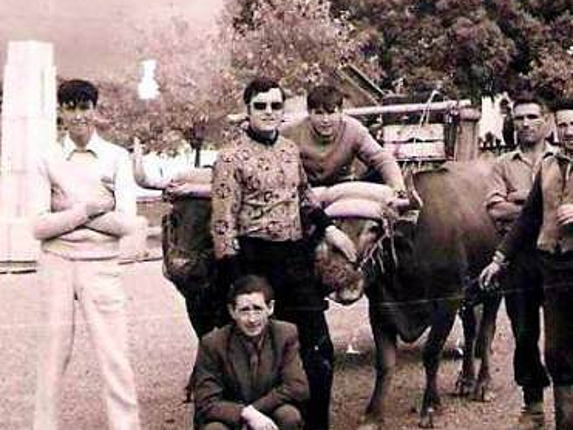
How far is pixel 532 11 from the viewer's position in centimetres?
3197

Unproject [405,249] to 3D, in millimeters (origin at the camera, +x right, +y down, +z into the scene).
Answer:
(720, 210, 7367)

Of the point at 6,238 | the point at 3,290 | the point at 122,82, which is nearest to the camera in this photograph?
the point at 3,290

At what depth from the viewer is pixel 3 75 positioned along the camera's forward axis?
65.5 feet

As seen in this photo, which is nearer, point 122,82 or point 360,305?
point 360,305

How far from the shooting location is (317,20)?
1312 inches

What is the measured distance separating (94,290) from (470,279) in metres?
3.05

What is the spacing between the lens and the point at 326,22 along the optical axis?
33.3 metres

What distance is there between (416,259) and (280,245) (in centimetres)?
157

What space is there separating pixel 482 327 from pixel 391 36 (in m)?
25.8

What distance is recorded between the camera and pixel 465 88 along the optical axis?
2861cm

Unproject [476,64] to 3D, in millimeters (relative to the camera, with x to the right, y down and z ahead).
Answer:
(4620, -3667, 29534)

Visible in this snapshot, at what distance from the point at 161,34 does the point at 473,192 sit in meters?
31.9

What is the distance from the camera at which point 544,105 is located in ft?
24.6

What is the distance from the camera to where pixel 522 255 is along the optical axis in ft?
23.0

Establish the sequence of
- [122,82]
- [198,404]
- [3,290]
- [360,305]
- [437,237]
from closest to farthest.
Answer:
[198,404]
[437,237]
[360,305]
[3,290]
[122,82]

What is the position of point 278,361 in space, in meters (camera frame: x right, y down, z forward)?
(-0.04, 0.71, 5.92)

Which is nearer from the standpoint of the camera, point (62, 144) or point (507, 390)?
point (62, 144)

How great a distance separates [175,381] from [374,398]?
220 cm

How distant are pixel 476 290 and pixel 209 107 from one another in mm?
22879

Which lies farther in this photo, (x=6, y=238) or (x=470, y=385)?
(x=6, y=238)

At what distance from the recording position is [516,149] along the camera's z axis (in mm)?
7525

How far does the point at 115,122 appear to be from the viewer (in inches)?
1331
